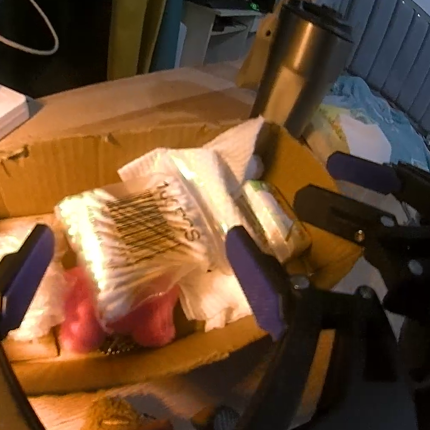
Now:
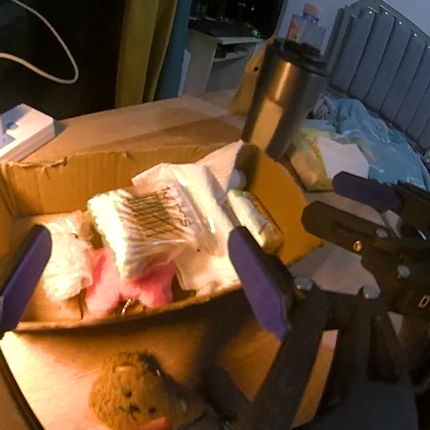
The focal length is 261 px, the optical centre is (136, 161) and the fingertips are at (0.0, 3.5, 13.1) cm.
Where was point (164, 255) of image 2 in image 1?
[163, 281]
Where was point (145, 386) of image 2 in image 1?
out of view
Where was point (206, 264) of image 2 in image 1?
[219, 283]
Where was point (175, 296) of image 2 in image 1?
[178, 332]
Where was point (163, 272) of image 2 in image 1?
[162, 301]
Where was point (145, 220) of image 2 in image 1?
[136, 236]
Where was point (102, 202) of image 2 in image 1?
[75, 208]
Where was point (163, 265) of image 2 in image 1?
[162, 294]
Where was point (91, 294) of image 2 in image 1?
[66, 332]
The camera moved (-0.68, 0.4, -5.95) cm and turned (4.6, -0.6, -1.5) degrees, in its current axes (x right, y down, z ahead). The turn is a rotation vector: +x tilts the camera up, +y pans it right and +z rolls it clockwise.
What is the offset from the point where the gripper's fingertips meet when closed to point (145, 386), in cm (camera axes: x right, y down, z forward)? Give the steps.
In image 1: out of view, so can't triangulate
Estimated depth ≈ 11.7 cm
Right of the camera ≈ 0.5 cm
Down from the camera ≈ 13.9 cm
From the fingertips = (right, down, depth) - fingertips = (0.5, 13.9, 11.7) - (0.0, 3.5, 13.1) = (0.5, 10.4, -1.4) cm
If I closed now, would that point be between the fingertips? no
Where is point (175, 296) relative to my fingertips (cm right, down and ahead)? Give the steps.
In image 1: (178, 332)
Lens distortion: too large to triangulate
Estimated depth ≈ 18.9 cm
Right of the camera ≈ 3.1 cm
Down from the camera ≈ 10.9 cm
From the fingertips = (right, down, depth) - fingertips = (3.1, 10.9, 18.9) - (0.0, 3.5, 13.1) = (3.1, 7.4, 5.8) cm
If I closed now, would that point be between the fingertips? no
